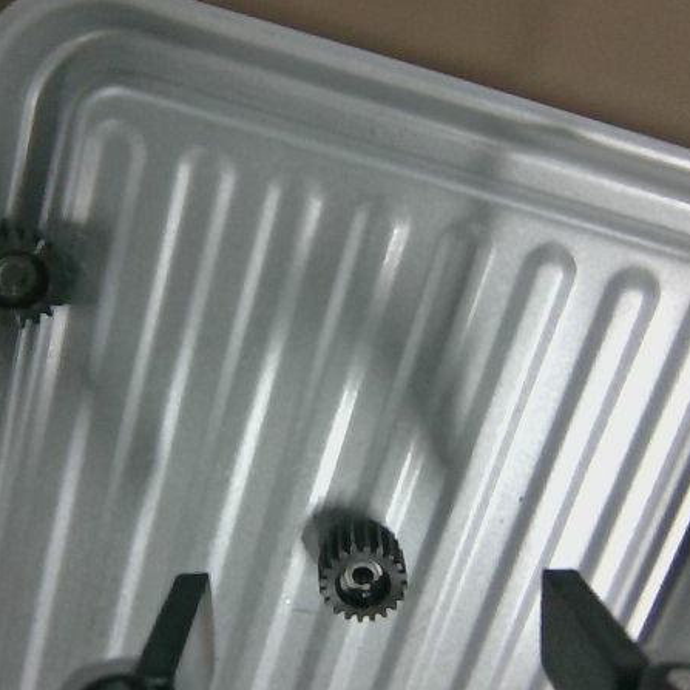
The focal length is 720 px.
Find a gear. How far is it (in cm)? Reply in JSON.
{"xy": [360, 561], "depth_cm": 17.3}
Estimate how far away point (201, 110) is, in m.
0.157
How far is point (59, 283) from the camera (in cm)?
15.4
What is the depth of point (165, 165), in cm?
16.0
